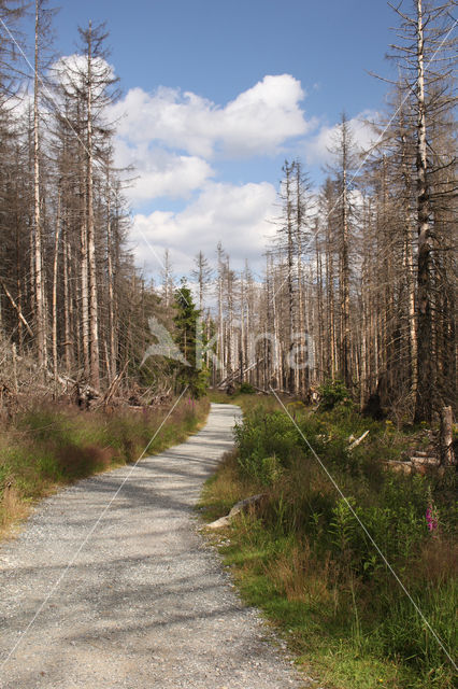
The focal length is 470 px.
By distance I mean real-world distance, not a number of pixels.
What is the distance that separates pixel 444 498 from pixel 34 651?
17.0 ft

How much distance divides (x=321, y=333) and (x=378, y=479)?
3655cm

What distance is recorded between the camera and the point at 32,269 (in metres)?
22.8

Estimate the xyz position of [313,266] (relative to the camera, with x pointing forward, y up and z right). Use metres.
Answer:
(42.78, 7.14, 7.73)

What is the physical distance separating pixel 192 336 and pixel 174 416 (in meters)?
13.9

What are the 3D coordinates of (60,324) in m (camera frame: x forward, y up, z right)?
(33.25, 1.42, -11.98)

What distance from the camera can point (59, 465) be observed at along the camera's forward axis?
8.73m

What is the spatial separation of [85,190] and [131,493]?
1335 centimetres

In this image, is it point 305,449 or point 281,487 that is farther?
point 305,449

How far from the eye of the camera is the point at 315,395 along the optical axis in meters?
21.0

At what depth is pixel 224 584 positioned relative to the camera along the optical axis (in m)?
4.52

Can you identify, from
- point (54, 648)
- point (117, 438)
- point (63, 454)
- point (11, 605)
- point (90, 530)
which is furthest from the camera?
point (117, 438)

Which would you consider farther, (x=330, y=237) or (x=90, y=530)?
(x=330, y=237)

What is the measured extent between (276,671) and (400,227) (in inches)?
504

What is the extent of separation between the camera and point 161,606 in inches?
154

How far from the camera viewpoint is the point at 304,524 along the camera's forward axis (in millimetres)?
5430

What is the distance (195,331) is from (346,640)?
2742 cm

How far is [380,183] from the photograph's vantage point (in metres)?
23.2

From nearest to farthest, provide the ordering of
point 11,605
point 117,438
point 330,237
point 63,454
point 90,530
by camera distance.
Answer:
point 11,605
point 90,530
point 63,454
point 117,438
point 330,237

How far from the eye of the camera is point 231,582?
14.9ft

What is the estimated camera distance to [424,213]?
12.9 meters

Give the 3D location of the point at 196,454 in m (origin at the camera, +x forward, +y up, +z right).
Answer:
(12.96, -3.06, -0.91)

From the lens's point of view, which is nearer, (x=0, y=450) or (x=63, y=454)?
(x=0, y=450)
